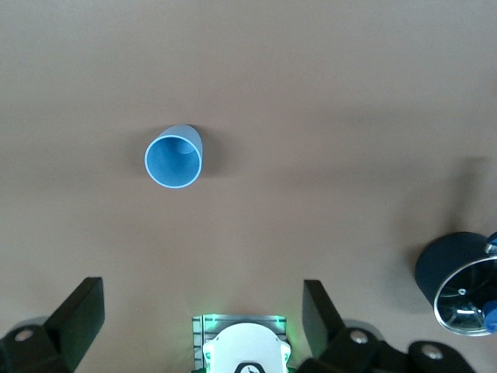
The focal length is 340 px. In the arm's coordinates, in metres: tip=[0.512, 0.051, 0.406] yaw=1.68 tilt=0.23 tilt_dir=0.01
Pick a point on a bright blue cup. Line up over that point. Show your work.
Bright blue cup: at (175, 153)
Spot straight below the gripper: (224, 116)
Gap right in the picture ≈ -0.080 m
Gap up in the picture ≈ -0.056 m
Picture right, in the arm's axes = (cos(yaw), sin(yaw)) = (cos(1.68), sin(1.68)) = (-0.109, 0.994)
Picture up, in the arm's axes = (-sin(yaw), cos(yaw)) = (-0.994, -0.109)
Move = gap right * picture right + gap up * picture up = -0.080 * (-0.109, 0.994) + (-0.056) * (-0.994, -0.109) = (0.064, -0.073) m
Goal = tip + move = (0.512, 0.051) + (0.064, -0.073) = (0.576, -0.022) m
Distance to move = sqrt(0.064^2 + (-0.073)^2) = 0.097 m
Lined up before moving (within 0.02 m)? 0.097 >= 0.02, so no
